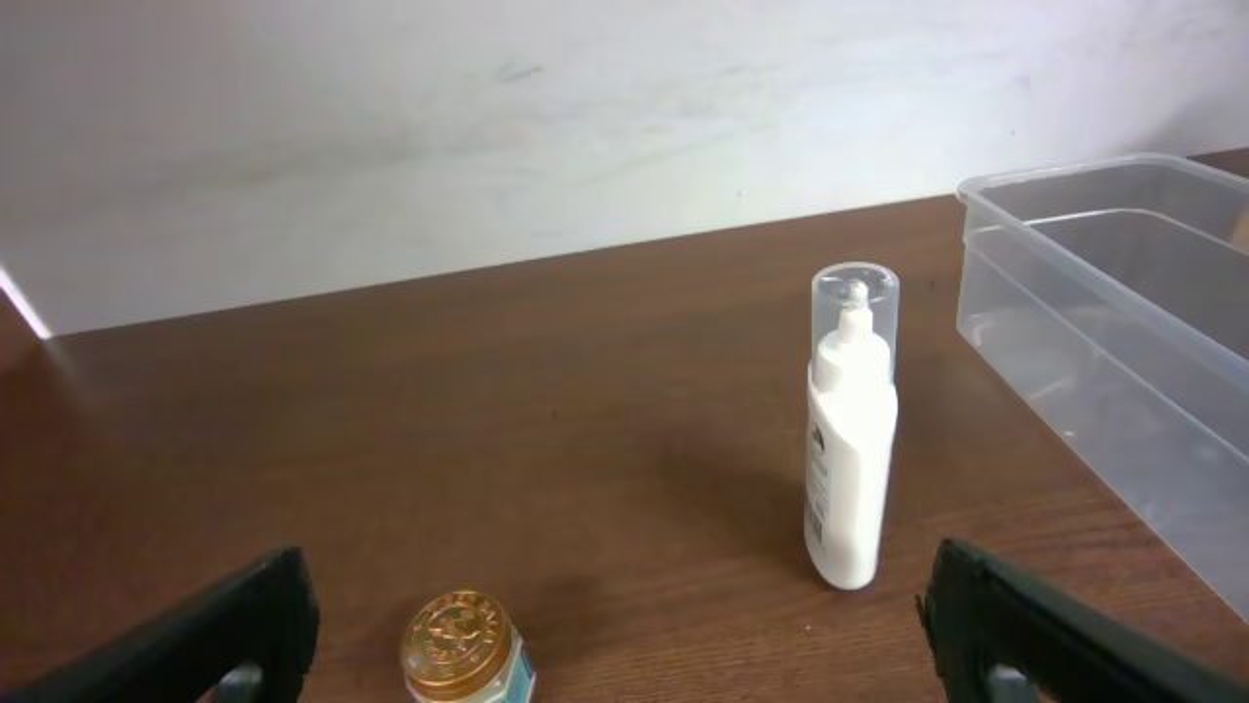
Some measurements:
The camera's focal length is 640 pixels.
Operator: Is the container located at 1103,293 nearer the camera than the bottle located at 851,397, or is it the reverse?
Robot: the bottle
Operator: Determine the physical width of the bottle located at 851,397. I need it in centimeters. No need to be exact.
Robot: 3 centimeters
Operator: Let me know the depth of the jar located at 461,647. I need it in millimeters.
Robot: 220 millimeters
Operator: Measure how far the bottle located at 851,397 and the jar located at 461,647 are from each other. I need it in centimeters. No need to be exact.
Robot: 16 centimeters
